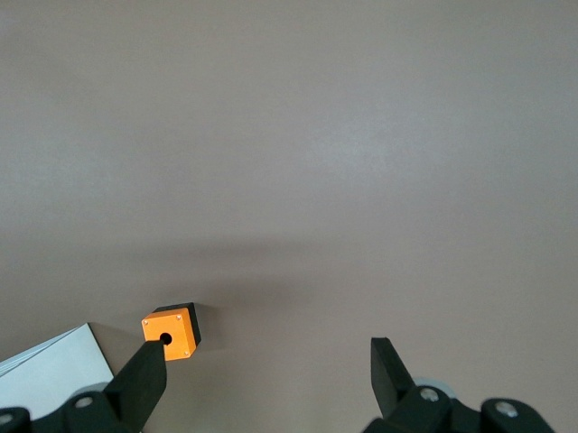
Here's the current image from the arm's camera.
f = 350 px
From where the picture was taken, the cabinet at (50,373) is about 532 mm away.
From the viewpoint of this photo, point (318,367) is 642 mm away.
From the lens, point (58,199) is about 639 mm away.
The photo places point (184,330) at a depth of 585 mm.
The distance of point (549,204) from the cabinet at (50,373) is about 854 mm.
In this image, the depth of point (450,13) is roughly 569 mm.
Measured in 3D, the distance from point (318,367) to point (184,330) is 251 mm.
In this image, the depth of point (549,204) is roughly 589 mm.
